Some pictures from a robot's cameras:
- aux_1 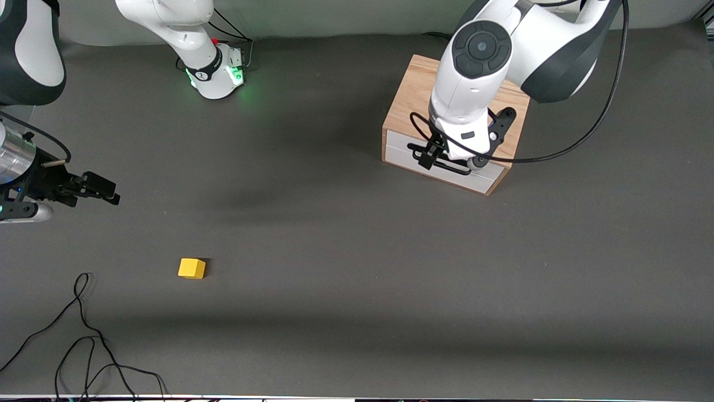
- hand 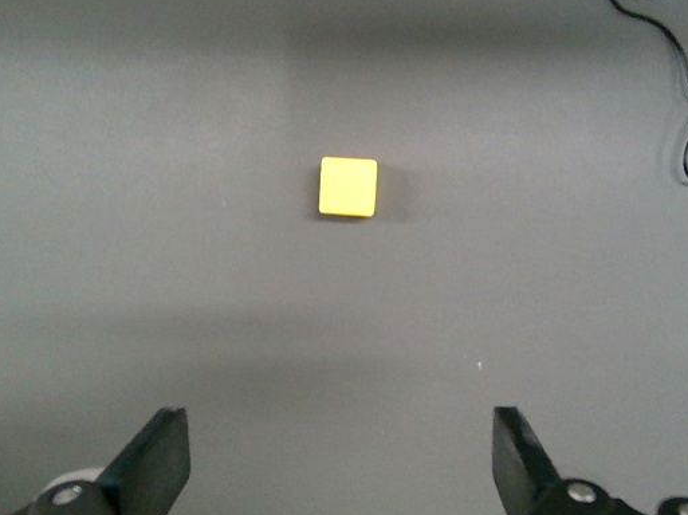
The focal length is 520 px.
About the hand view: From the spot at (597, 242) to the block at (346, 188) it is 25.8 centimeters.
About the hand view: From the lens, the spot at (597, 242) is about 50.7 centimeters away.
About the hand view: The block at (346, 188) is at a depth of 47.0 centimeters.
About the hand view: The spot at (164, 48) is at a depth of 51.5 centimeters.
